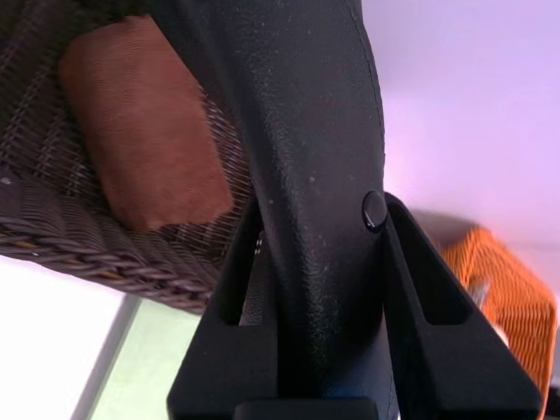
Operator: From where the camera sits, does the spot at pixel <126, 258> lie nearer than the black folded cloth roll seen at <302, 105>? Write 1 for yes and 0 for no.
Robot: 0
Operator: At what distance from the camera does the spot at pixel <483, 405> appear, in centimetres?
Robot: The camera is 6.6cm from the spot at pixel <483, 405>.
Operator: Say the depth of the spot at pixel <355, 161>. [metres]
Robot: The spot at pixel <355, 161> sits about 0.096m away.
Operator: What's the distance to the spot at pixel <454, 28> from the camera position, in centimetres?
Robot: It's 25.3cm away.
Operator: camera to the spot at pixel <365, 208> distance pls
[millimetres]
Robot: 100mm.
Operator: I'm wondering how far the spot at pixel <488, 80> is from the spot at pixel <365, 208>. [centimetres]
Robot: About 23.5cm apart.
